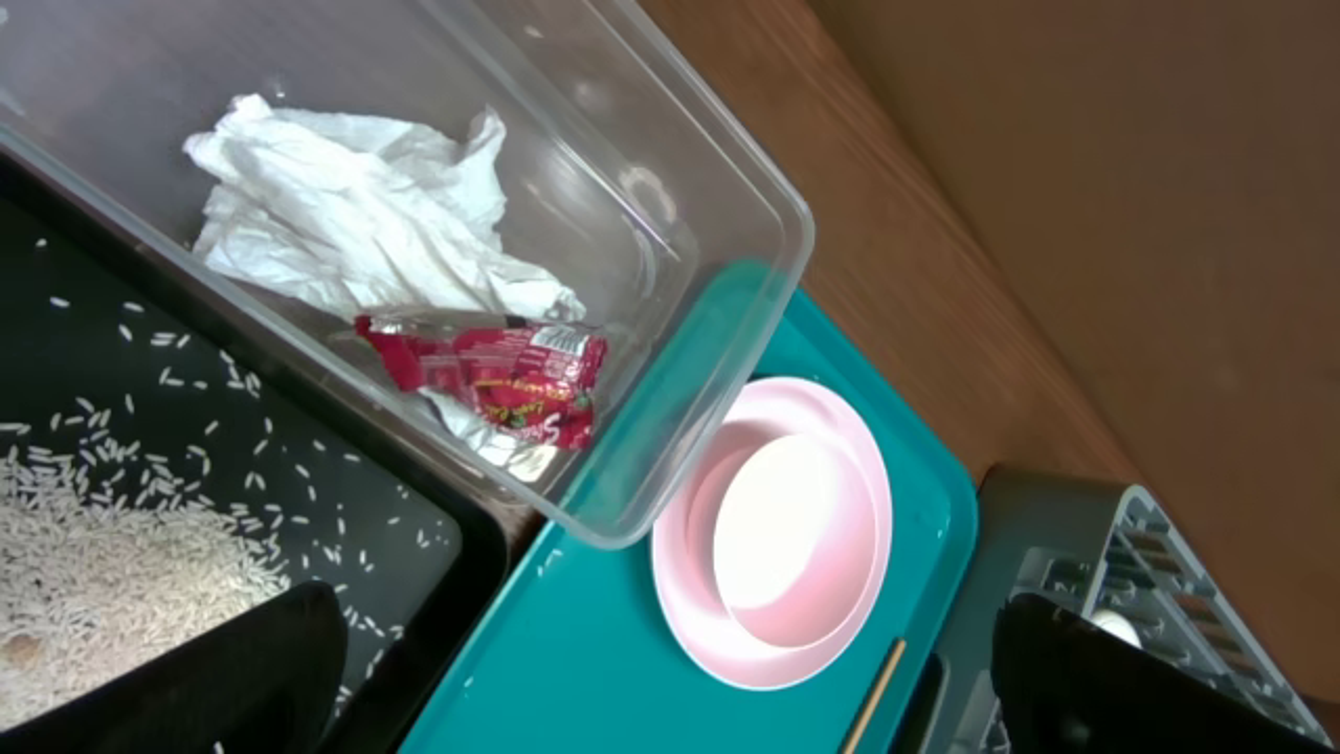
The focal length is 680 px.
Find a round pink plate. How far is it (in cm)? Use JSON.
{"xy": [784, 407], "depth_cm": 42.5}
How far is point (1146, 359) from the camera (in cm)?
56.1
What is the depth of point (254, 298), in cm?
27.6
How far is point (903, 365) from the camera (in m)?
0.507
